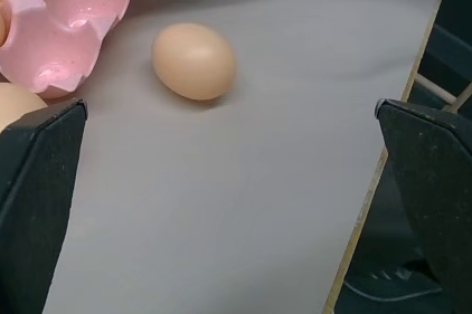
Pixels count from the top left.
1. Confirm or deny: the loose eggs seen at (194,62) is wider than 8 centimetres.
no
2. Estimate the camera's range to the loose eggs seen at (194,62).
about 223 millimetres
